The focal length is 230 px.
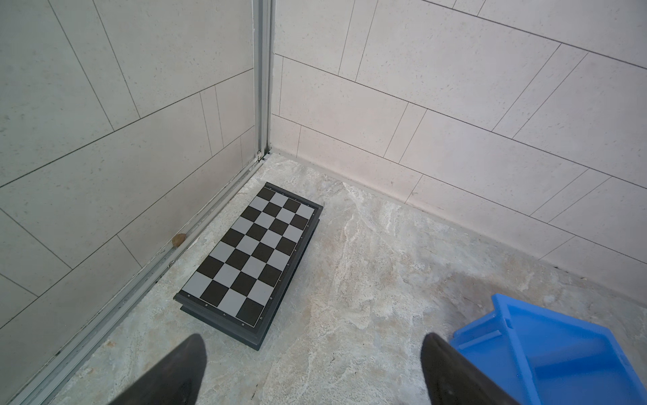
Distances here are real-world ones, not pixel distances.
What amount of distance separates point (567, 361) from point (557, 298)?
0.511 feet

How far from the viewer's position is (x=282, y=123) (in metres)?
0.549

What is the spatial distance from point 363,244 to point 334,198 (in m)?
0.118

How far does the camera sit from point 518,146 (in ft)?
1.329

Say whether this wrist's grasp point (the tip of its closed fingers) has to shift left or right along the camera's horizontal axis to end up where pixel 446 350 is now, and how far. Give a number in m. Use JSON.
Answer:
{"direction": "right", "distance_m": 0.046}

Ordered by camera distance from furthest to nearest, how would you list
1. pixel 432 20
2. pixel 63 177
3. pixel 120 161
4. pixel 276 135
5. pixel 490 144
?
pixel 276 135
pixel 490 144
pixel 432 20
pixel 120 161
pixel 63 177

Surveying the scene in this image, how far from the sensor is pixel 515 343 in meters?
0.254

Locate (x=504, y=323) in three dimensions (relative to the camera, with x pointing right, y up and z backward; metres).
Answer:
(0.222, -0.127, -0.268)

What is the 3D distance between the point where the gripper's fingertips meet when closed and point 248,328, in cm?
22.0

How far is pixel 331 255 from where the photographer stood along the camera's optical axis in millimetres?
399

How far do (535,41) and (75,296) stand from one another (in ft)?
2.304

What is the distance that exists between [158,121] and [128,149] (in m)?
0.053

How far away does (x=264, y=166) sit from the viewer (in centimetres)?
51.7

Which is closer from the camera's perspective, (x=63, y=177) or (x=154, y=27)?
(x=63, y=177)

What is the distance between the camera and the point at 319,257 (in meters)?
0.394

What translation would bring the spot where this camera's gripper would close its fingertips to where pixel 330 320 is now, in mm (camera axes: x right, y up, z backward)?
(19, -103, -236)

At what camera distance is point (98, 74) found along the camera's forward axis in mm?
233

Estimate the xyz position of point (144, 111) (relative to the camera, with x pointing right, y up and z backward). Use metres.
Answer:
(-0.222, 0.116, -0.291)

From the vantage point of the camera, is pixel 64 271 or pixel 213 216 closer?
pixel 64 271

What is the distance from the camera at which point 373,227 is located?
458 millimetres

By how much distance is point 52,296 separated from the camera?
10.36 inches

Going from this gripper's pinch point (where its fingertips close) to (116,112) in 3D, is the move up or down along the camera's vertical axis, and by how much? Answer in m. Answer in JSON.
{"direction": "up", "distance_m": 0.154}

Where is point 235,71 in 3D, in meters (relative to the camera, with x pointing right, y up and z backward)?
(-0.152, 0.236, -0.418)

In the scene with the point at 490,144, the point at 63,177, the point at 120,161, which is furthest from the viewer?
the point at 490,144

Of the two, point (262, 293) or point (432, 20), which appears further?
point (432, 20)

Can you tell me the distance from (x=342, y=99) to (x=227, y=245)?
1.128 ft

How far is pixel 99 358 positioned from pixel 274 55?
0.524 m
